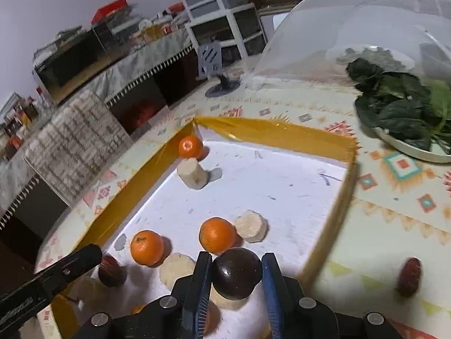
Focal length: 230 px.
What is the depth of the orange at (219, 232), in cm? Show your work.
Physical span: about 3.2 cm
Edges: (201, 244), (232, 225)
Span in the image = sqrt((232 - 201)^2 + (244 - 225)^2) = 36 px
Depth = focal length * physical span / span in the image = 230 * 3.2 / 36 = 20.4 cm
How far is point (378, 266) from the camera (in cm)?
15.4
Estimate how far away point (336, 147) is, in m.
0.21
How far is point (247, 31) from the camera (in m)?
1.11
